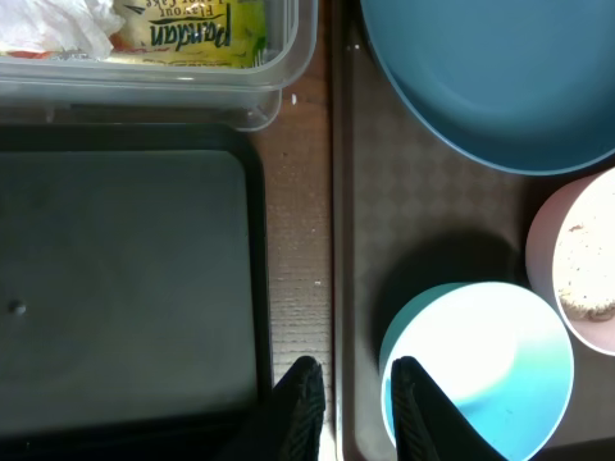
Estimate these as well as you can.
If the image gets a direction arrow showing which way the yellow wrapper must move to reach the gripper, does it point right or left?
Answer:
right
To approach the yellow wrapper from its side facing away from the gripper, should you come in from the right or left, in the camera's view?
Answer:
left
